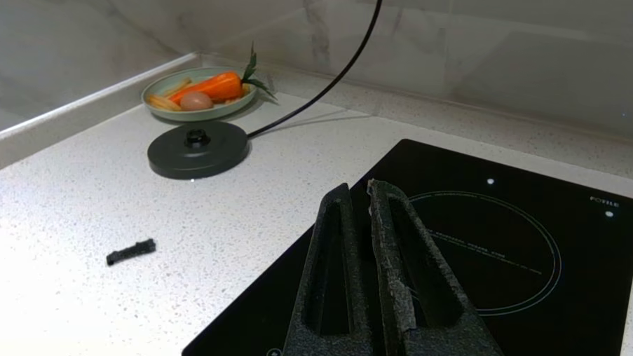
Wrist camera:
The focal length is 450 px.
The spot at pixel (x=168, y=302) lies at roughly 0.426 meters from the camera.
The camera's distance to the spot at pixel (x=627, y=281) comes out to 0.410 meters.
Measured from the camera, the spot at pixel (x=357, y=17) is 0.679 meters away.
Depth-wise, of the spot at pixel (x=432, y=181) and the spot at pixel (x=444, y=79), the nearer is the spot at pixel (x=432, y=181).
The spot at pixel (x=235, y=220) sits 0.522 meters from the camera.
